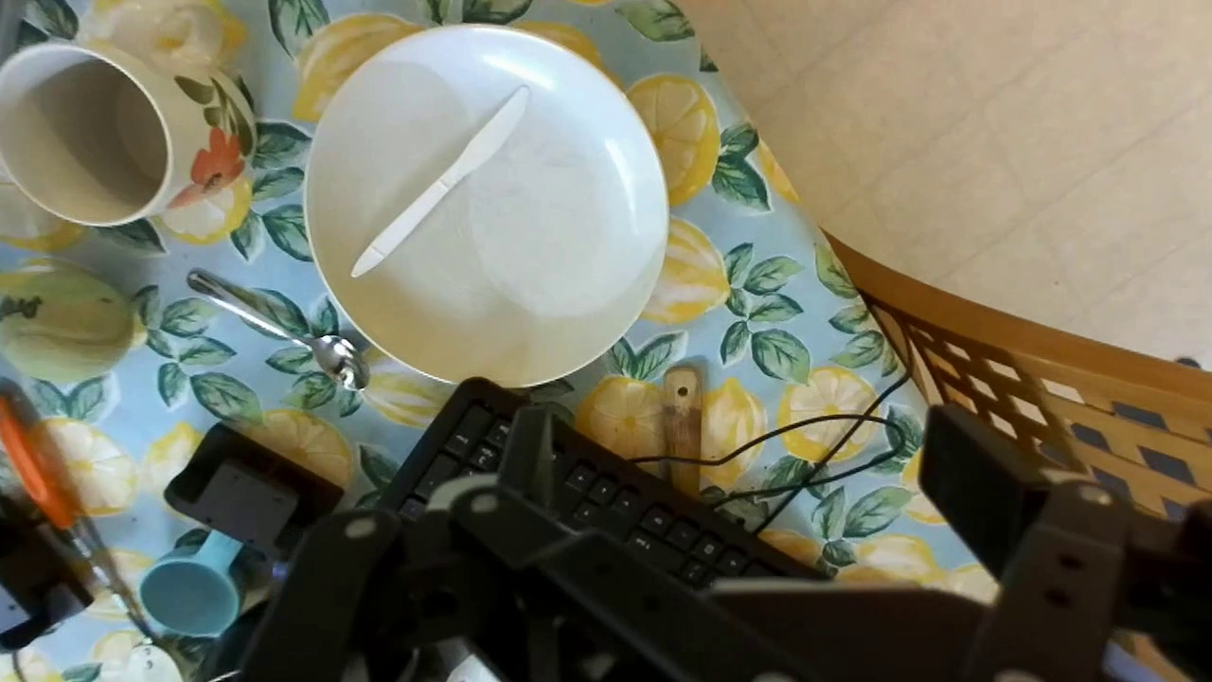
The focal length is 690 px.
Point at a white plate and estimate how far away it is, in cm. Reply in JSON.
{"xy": [578, 227], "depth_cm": 44.3}
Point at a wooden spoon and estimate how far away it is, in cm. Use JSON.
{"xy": [683, 417], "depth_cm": 49.4}
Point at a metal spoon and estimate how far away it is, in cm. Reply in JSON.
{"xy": [275, 327], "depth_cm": 45.9}
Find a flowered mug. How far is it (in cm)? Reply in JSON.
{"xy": [213, 142], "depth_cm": 36.3}
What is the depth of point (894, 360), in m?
0.50
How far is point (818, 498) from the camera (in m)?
0.53
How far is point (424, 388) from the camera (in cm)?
48.3
